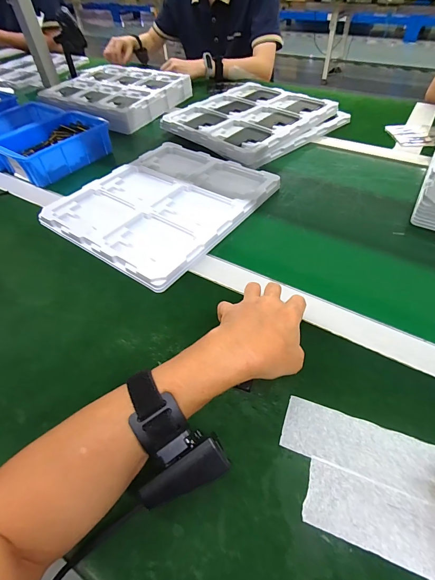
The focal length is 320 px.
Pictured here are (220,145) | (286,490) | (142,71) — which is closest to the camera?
(286,490)

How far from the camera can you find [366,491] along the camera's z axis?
0.869 feet

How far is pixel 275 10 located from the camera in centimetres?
92.0

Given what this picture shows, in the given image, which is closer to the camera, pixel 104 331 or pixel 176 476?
pixel 176 476

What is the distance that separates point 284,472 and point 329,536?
0.052 meters

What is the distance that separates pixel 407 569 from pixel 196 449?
0.573ft

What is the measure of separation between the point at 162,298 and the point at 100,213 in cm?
21.5

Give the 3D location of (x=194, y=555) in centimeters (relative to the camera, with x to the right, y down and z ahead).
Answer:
(-1.8, 20.2, 24.2)

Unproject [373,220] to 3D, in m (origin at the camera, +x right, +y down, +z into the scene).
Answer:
(0.247, -0.111, 0.503)

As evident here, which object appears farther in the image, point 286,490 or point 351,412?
point 351,412

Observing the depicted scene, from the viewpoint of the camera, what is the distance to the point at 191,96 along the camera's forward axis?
872 mm

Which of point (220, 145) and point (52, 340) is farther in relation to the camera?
point (220, 145)

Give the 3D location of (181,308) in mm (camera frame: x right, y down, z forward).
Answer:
(-45, 23, 395)

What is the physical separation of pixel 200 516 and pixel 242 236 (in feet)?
1.194

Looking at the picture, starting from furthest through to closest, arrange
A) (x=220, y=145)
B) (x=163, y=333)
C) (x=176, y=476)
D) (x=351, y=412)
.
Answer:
(x=220, y=145) > (x=163, y=333) > (x=351, y=412) > (x=176, y=476)

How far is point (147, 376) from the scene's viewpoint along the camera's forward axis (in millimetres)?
249

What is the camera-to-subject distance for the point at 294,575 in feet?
0.762

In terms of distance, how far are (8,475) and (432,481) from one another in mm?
329

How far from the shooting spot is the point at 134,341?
0.369 metres

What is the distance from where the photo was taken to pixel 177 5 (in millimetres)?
1037

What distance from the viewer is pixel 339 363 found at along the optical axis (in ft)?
1.118

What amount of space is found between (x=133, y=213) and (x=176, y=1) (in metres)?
0.959

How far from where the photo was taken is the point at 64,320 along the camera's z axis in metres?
0.397
